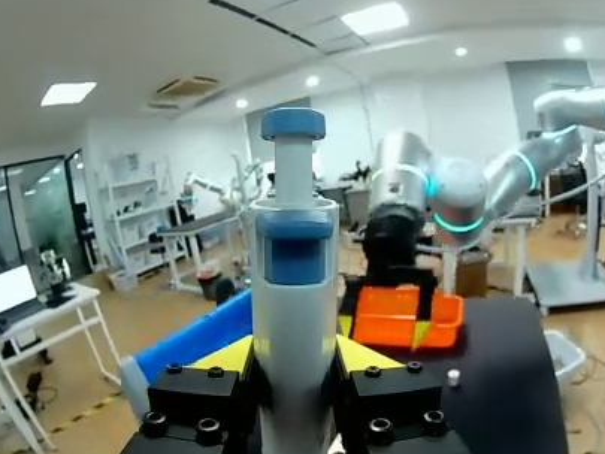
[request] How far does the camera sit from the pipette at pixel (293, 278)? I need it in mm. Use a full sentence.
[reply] The pipette at pixel (293, 278) appears at a camera distance of 83 mm.
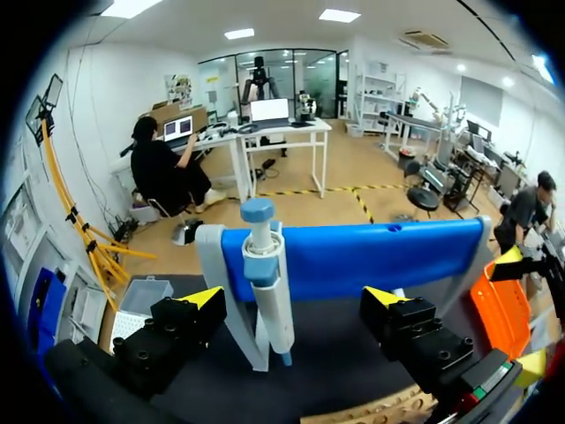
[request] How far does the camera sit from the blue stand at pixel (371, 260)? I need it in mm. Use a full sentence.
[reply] The blue stand at pixel (371, 260) appears at a camera distance of 136 mm.
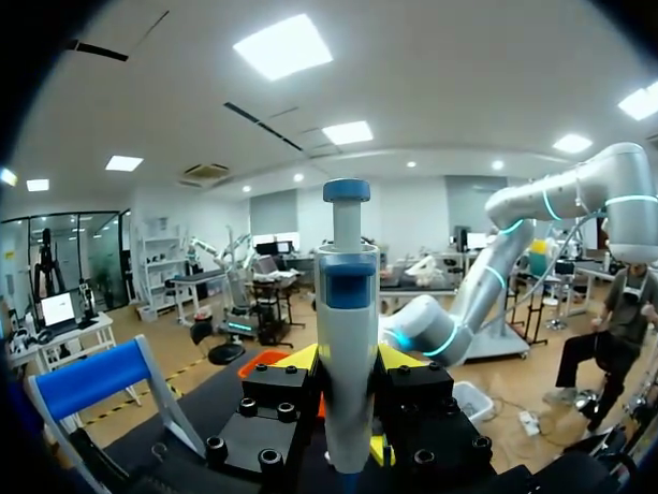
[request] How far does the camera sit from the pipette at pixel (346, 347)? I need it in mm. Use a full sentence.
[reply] The pipette at pixel (346, 347) appears at a camera distance of 83 mm.
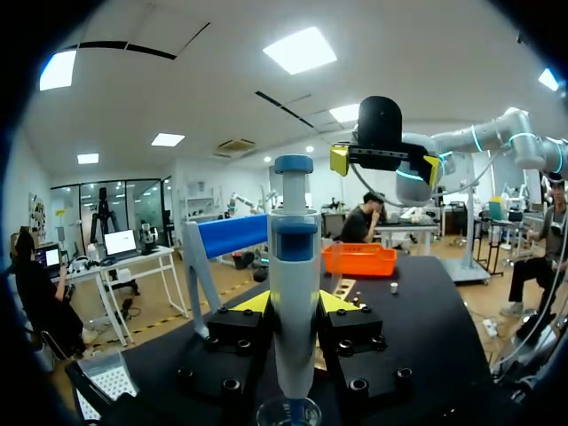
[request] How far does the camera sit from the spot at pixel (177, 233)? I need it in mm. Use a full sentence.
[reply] The spot at pixel (177, 233) appears at a camera distance of 4344 mm.
